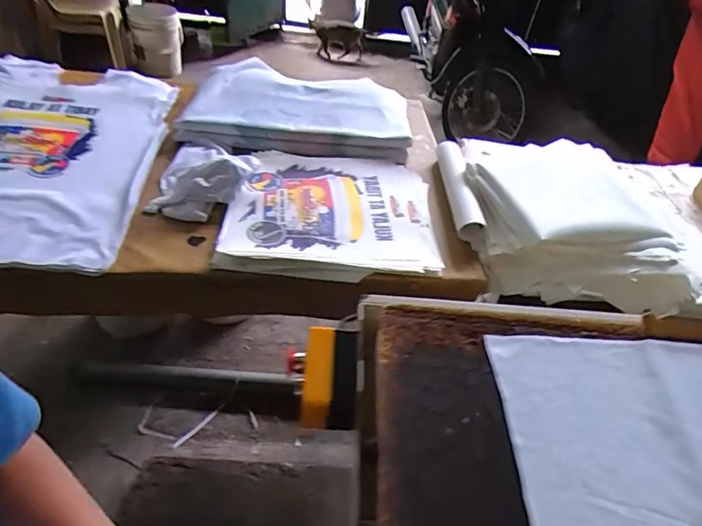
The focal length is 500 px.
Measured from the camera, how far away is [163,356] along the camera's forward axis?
1638mm

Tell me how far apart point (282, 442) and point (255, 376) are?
0.212m

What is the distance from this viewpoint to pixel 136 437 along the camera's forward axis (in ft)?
4.617

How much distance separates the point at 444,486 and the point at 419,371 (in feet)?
0.417

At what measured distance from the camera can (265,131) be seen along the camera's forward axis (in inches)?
45.33

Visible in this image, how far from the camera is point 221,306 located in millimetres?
971

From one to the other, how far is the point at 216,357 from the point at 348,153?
852 millimetres

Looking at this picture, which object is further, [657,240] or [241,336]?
[241,336]

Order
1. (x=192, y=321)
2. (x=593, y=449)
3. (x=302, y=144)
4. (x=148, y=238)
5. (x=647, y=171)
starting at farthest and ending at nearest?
(x=192, y=321) > (x=647, y=171) > (x=302, y=144) > (x=148, y=238) > (x=593, y=449)

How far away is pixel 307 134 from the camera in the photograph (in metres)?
1.192

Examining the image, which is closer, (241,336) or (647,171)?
(647,171)

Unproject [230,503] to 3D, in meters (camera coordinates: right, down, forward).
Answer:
(-0.317, 0.630, 1.304)

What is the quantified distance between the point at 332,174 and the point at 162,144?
0.402 m

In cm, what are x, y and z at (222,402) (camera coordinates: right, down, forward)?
(-39.7, 43.1, 153.8)

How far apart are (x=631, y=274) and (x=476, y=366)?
54.1 cm

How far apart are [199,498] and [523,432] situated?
3.435 ft

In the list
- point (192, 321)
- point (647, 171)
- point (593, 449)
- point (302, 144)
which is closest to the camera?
point (593, 449)

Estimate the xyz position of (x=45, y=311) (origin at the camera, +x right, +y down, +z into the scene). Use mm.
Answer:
(-596, 94, 970)

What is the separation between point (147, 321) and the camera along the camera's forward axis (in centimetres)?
166.1

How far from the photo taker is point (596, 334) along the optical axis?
2.062 feet

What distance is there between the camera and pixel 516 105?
2378 millimetres

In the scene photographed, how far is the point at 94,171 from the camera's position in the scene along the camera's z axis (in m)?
1.067

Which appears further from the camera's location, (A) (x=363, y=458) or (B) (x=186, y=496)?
(B) (x=186, y=496)
